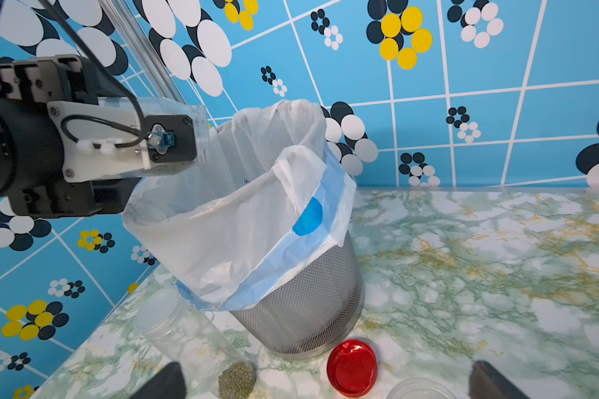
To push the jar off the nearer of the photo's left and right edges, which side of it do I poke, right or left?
right
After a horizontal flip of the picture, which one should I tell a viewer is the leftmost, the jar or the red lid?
the red lid
